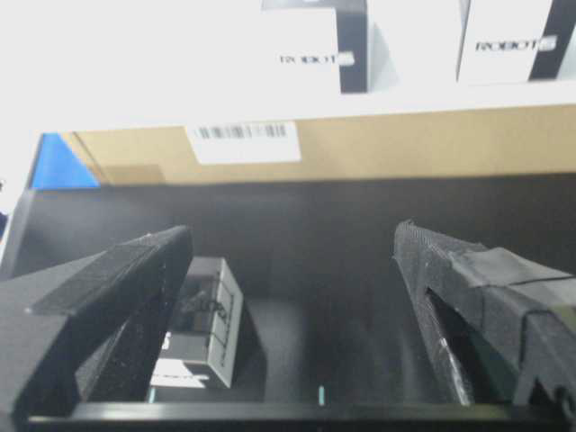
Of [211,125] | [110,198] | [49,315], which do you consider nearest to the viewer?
[49,315]

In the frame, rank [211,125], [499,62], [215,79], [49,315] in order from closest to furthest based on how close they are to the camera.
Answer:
[49,315], [499,62], [215,79], [211,125]

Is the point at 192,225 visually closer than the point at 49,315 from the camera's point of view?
No

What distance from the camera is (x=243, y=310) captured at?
0.36 meters

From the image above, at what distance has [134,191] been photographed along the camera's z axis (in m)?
0.42

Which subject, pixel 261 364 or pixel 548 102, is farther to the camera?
pixel 261 364

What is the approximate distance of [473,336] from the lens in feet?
0.41

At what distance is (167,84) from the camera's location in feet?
1.05

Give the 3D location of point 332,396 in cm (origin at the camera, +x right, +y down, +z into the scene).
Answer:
(2.7, 9.7, 32.8)

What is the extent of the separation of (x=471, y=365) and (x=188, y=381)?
230mm

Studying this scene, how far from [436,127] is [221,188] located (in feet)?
0.50

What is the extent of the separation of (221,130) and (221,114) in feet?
0.15

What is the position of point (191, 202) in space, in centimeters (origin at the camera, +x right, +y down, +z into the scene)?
(-6.5, -1.5, 40.7)

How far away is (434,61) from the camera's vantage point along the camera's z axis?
0.987 feet

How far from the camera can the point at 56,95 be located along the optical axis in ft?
1.08

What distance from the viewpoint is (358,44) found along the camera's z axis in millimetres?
268

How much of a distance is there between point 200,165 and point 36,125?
0.11 meters

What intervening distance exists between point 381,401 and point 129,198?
0.22 meters

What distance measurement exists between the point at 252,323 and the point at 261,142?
11.3 centimetres

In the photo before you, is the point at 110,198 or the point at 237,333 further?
the point at 110,198

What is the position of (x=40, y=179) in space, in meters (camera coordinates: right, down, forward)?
(-0.214, -0.039, 0.513)

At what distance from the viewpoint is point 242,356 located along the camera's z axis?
13.59 inches

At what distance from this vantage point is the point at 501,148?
14.45 inches
